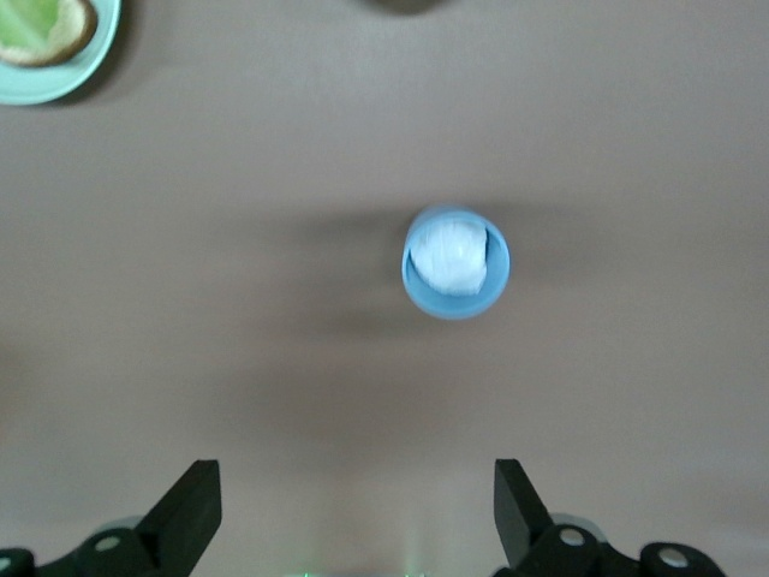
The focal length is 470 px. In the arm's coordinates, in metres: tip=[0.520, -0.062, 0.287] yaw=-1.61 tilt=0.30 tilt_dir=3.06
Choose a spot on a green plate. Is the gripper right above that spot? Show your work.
Green plate: pixel (22, 84)
Spot straight below the gripper: (380, 241)
Gap right in the picture ≈ -0.291 m
Gap up in the picture ≈ 0.140 m
Picture right, in the arm's axes = (cos(yaw), sin(yaw)) = (cos(-1.61), sin(-1.61)) = (-0.039, -0.999)
Picture up, in the arm's axes = (-sin(yaw), cos(yaw)) = (0.999, -0.039)
Move = gap right × picture right + gap up × picture up = -0.291 × (-0.039, -0.999) + 0.140 × (0.999, -0.039) = (0.151, 0.285) m
Goal = tip + move = (0.520, -0.062) + (0.151, 0.285) = (0.671, 0.223) m
Length of the move = √(0.151² + 0.285²) = 0.323 m
Lined up (within 0.02 m)? 0.323 ≥ 0.02, so no
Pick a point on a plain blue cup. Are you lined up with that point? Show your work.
Plain blue cup: pixel (441, 305)
Spot straight below the gripper: (380, 241)
Gap right in the picture ≈ 0.051 m
Gap up in the picture ≈ -0.034 m
Picture right, in the arm's axes = (cos(yaw), sin(yaw)) = (cos(-1.61), sin(-1.61)) = (-0.039, -0.999)
Picture up, in the arm's axes = (-sin(yaw), cos(yaw)) = (0.999, -0.039)
Move = gap right × picture right + gap up × picture up = 0.051 × (-0.039, -0.999) + (-0.034) × (0.999, -0.039) = (-0.036, -0.050) m
Goal = tip + move = (0.520, -0.062) + (-0.036, -0.050) = (0.484, -0.112) m
Length of the move = √((-0.036)² + (-0.050)²) = 0.062 m
Lined up (within 0.02 m)? 0.062 ≥ 0.02, so no
